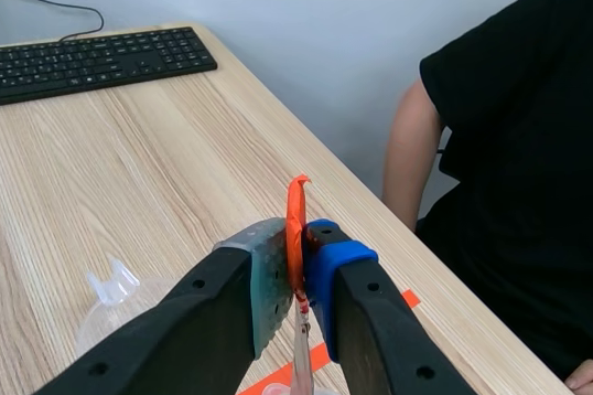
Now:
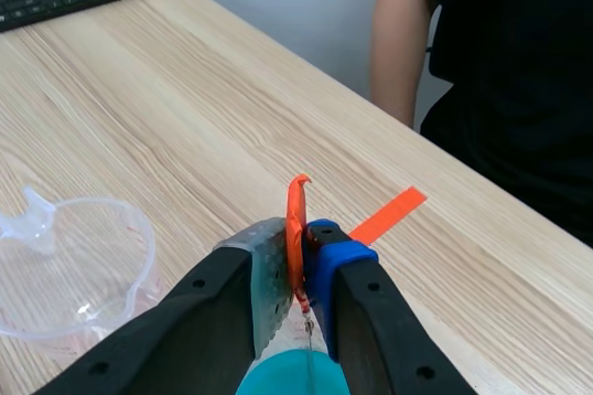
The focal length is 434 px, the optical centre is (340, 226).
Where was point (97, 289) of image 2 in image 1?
hidden
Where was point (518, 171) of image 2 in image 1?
[501, 278]
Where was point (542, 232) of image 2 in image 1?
[510, 347]
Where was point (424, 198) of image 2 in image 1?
[418, 301]
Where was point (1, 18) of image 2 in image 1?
[89, 79]
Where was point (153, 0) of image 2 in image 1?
[215, 79]
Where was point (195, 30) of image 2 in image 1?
[248, 114]
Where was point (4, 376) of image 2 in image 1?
out of view
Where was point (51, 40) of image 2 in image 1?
[127, 104]
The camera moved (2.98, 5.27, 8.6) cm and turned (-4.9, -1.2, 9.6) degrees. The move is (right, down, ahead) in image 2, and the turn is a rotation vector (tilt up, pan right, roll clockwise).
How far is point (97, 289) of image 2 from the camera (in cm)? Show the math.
Match in image 1: hidden, so can't triangulate
Depth by eye ≈ 31.5 cm
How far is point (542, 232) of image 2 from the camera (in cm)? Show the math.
Match in image 1: (510, 347)
Lens distortion: small
Without the rotation = (510, 347) rotated by (4.9, 1.2, -9.6) degrees = (532, 279)
Shift in y = 279 − 232 = 47 px
Pixels from centre = 279 − 226 = 53 px
Depth = (focal length × move down − pixels from centre × move ahead) ÷ shift = (434 × 5.27 − 53 × 8.6) ÷ 47 = (2287.18 − 455.8) ÷ 47 = 1831.38 ÷ 47 = 39.0 cm
